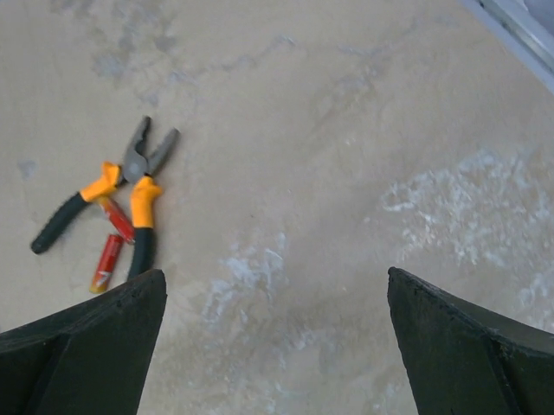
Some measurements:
* **point column 12, row 312 z-depth:** 11.3 inches
* **point column 418, row 332 camera range:** 4.4 inches
* **point column 99, row 98 or point column 242, row 156 farther away:** point column 99, row 98
* **depth at point column 151, row 187:** 10.3 inches
* **viewer distance to point column 460, row 54:** 9.6 inches
